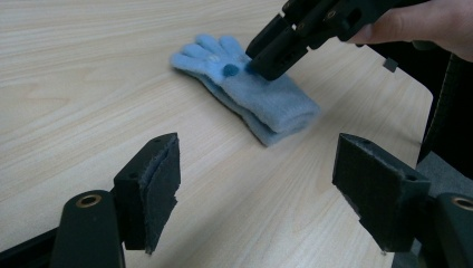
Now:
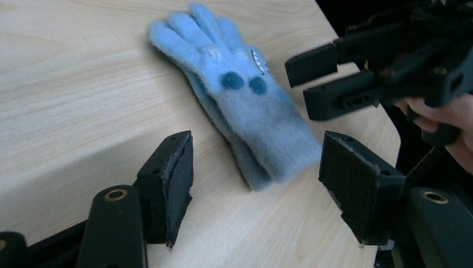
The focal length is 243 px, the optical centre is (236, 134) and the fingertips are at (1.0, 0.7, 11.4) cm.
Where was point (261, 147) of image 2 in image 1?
[259, 109]
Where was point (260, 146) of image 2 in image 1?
[258, 109]
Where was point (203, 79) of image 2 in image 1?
[209, 76]
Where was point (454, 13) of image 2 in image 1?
out of view
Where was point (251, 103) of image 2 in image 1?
[248, 81]
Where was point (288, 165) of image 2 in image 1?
[280, 116]
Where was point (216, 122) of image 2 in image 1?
[228, 104]
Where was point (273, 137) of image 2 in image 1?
[267, 100]
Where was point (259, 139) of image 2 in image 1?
[256, 103]
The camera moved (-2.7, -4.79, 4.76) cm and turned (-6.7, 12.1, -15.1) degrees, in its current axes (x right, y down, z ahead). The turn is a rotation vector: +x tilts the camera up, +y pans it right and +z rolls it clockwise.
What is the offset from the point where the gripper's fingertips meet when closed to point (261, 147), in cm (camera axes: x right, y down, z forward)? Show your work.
Match in image 1: (259, 109)
Lens distortion: small
Without the rotation = (259, 109) rotated by (6.7, -12.1, 15.1) degrees = (218, 80)
Parallax in y = 80 - 147 = -67 px
Pixels from centre = 80 - 134 = -54 px
Depth = (focal length * move down - pixels from centre * move ahead) / parallax = (243 * (-4.79) - (-54) * 4.76) / (-67) = (-1163.97 - (-257.04)) / (-67) = -906.93 / (-67) = 13.5 cm
Right of the camera = (x - centre x) * depth / focal length = (261 - 236) * 13.5 / 243 = 1.4 cm
Down from the camera = (y - centre y) * depth / focal length = (147 - 134) * 13.5 / 243 = 0.7 cm
From the fingertips = (right, down, depth) - fingertips = (1.4, 0.7, 13.5) - (1.0, 0.7, 11.4) = (0.4, 0.0, 2.1) cm
Is that point where the fingertips would close? no
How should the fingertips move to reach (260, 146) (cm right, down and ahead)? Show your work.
Match in image 1: (258, 109)
Lens distortion: small
Without the rotation = (258, 109) rotated by (6.7, -12.1, 15.1) degrees = (217, 80)
Parallax in y = 80 - 146 = -66 px
Pixels from centre = 80 - 134 = -54 px
Depth = (focal length * move down - pixels from centre * move ahead) / parallax = (243 * (-4.79) - (-54) * 4.76) / (-66) = (-1163.97 - (-257.04)) / (-66) = -906.93 / (-66) = 13.7 cm
Right of the camera = (x - centre x) * depth / focal length = (260 - 236) * 13.7 / 243 = 1.4 cm
Down from the camera = (y - centre y) * depth / focal length = (146 - 134) * 13.7 / 243 = 0.7 cm
From the fingertips = (right, down, depth) - fingertips = (1.4, 0.7, 13.7) - (1.0, 0.7, 11.4) = (0.4, 0.0, 2.3) cm
Is that point where the fingertips would close? no
